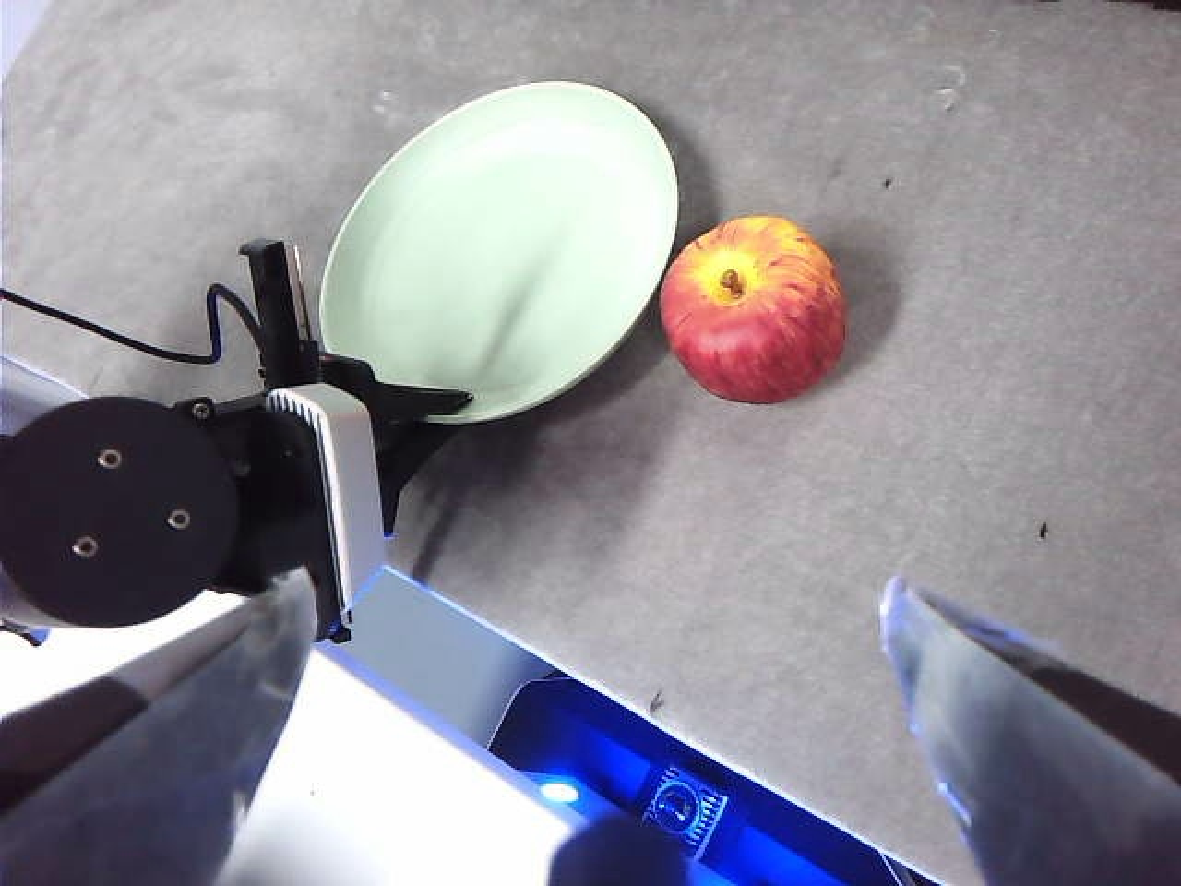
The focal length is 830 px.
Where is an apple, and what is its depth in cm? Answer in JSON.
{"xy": [755, 307], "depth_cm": 31.0}
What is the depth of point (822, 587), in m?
0.333
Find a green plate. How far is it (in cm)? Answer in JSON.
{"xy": [508, 242], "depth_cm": 45.2}
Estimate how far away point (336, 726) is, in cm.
39.7
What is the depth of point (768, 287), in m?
0.310
